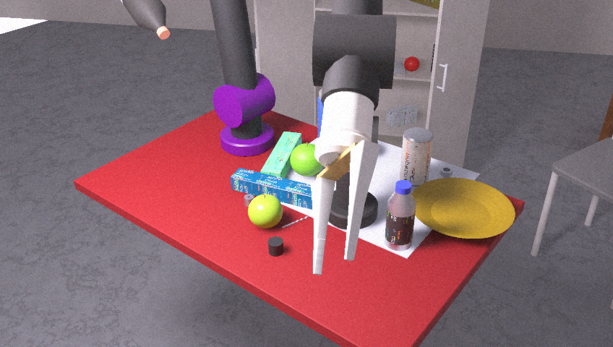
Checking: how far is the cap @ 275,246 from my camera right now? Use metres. It's 1.11 m away.
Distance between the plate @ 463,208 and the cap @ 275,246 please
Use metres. Around 0.42 m.
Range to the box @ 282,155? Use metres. It's 1.37 m away.
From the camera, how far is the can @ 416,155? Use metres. Roughly 1.27 m.
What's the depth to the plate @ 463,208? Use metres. 1.24 m from the camera.
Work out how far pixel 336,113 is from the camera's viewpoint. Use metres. I'd say 0.63 m.
